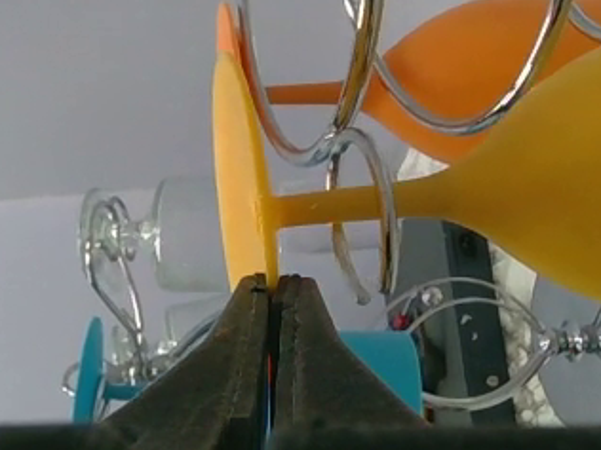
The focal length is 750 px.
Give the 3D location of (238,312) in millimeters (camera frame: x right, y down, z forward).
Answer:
(-10, 14, 121)

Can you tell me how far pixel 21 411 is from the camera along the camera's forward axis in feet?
3.228

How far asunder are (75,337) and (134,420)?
3.258 ft

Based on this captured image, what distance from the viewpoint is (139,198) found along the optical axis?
1.120 meters

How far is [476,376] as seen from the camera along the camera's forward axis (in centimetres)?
69.6

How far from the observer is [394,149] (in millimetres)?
1035

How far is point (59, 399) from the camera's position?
99.2cm

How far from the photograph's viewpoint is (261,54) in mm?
799

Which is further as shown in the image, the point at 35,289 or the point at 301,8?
the point at 35,289

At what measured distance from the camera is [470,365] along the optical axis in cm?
69.8

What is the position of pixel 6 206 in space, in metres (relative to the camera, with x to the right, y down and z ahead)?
(-0.421, -0.028, 1.075)

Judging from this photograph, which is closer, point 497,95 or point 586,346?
point 497,95

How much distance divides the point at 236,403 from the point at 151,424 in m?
0.013

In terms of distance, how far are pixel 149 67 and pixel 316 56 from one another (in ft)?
0.597

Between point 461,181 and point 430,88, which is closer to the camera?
point 461,181

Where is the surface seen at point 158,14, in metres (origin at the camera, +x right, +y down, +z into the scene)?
(-0.137, -0.204, 0.714)

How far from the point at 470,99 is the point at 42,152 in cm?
78.7

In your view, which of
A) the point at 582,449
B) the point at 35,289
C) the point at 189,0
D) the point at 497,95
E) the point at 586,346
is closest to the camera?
the point at 582,449

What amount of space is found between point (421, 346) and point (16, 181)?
0.615 meters

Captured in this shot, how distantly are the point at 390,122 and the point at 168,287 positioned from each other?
19.0 cm

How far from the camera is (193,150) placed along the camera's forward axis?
100.0cm

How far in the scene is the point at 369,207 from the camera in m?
0.161

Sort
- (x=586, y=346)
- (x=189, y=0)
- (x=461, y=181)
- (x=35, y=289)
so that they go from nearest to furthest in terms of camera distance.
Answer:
(x=461, y=181) < (x=586, y=346) < (x=189, y=0) < (x=35, y=289)
